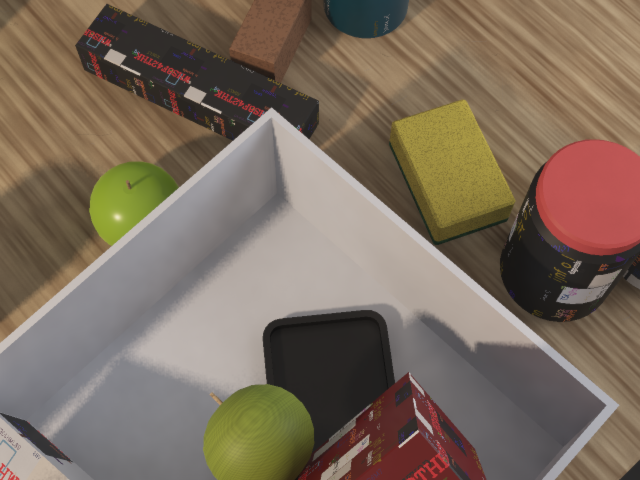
Between the box near (187, 76) and the spot at (315, 321), what's the distance? (Unit: inches) ~8.8 inches
Out of the box near (187, 76) and the jar near (574, 231), which one is the farther away? the box
Tell me how far into the scene the sponge near (450, 172) sits, measured from the camera. (Unit: inches) ~30.5 inches
Guess how far the spot at (127, 316) is from the lens. (Unit: inches) ~29.2 inches
How far off is the spot at (618, 434) from whoever took this picture? (Unit: inches) ~28.7 inches
The sponge near (450, 172) and the spot at (563, 108): distance? (Unit: inches) ~5.3 inches
